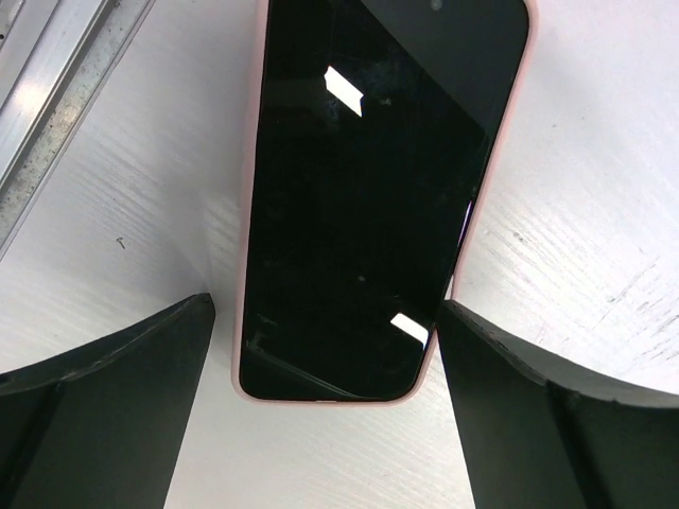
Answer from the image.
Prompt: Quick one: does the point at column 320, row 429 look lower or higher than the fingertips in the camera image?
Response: lower

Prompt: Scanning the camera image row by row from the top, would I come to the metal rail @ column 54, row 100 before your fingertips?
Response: yes

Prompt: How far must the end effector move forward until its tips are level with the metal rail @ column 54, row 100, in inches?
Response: 1.1 in

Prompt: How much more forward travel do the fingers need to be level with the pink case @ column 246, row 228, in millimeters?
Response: 11 mm

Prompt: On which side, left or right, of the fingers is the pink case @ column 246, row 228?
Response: left

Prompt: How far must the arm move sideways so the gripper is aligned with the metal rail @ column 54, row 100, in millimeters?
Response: left 78 mm

